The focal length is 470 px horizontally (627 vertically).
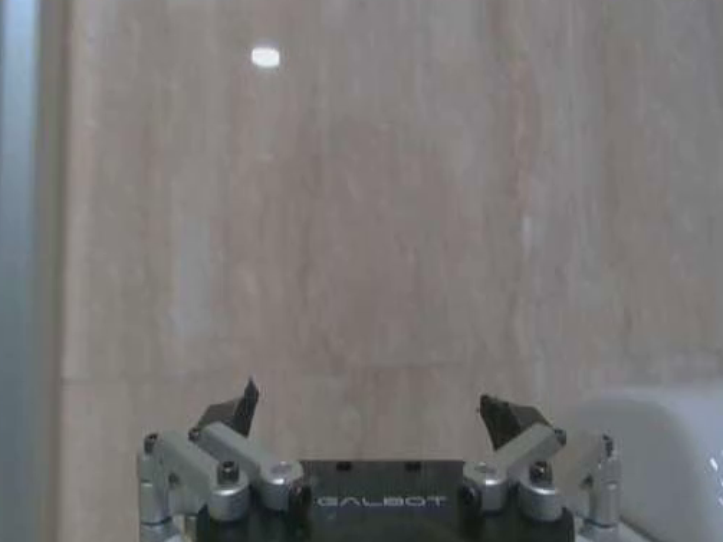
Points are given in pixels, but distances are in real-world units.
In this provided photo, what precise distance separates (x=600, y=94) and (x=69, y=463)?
464 millimetres

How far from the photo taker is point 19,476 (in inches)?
11.36

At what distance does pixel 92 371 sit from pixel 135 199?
0.302 ft

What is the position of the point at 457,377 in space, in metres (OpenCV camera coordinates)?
(0.072, 0.060, 0.352)

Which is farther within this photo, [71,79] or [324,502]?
[71,79]

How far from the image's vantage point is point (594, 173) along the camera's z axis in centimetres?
39.9

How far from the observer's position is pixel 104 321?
1.015 ft

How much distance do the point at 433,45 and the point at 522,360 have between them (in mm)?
204

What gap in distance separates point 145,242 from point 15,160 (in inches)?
3.81

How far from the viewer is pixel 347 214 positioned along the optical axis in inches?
13.82

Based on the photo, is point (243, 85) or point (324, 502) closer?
point (324, 502)

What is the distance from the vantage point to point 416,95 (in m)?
0.375

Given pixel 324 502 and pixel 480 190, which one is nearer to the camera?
pixel 324 502

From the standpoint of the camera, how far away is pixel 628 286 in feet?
1.285

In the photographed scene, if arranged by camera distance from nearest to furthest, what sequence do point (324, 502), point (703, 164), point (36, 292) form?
1. point (324, 502)
2. point (36, 292)
3. point (703, 164)

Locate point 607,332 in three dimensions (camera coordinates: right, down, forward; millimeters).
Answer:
(200, 38, 382)

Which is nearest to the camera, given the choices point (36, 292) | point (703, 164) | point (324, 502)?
point (324, 502)

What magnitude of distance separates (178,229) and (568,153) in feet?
1.041

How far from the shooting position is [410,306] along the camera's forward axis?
0.352 m

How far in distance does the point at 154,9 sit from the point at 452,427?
0.322m

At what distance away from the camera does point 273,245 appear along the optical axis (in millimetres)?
338

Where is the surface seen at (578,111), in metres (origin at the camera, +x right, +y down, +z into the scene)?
(0.187, -0.103, 0.404)

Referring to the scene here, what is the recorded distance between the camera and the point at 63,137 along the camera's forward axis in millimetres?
319
